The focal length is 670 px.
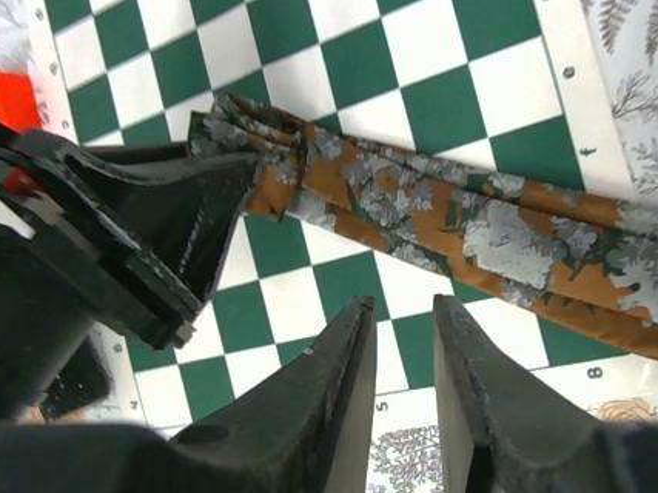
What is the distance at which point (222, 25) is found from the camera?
0.379 m

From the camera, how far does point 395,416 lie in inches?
13.66

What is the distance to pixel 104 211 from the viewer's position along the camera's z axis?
236 millimetres

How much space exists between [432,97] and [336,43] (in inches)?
2.41

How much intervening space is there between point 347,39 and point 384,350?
6.37 inches

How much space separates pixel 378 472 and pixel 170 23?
0.919 feet

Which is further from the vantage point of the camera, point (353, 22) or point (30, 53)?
point (30, 53)

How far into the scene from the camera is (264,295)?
1.253 feet

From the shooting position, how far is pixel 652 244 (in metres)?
0.263

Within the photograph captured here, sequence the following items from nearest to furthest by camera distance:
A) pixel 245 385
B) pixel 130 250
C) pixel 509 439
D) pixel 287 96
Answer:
pixel 509 439
pixel 130 250
pixel 287 96
pixel 245 385

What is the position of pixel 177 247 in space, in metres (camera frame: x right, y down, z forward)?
(-0.061, 0.000, 0.284)

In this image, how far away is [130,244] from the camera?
249mm

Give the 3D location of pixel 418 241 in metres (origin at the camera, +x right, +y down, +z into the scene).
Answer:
(0.044, -0.003, 0.318)

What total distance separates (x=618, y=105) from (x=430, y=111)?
0.291 feet

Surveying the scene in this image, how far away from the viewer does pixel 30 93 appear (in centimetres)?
46.1

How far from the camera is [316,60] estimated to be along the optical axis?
1.154 feet

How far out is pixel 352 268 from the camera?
1.157 feet

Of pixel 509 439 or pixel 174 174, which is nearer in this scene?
pixel 509 439

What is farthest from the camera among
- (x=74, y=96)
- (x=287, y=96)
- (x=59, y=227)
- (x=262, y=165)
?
(x=74, y=96)

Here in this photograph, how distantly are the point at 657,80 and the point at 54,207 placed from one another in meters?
0.239

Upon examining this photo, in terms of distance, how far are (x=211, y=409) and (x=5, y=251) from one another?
20.4cm

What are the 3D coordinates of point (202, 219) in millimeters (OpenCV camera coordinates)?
(-53, -12, 293)

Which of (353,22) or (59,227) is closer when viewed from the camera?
(59,227)
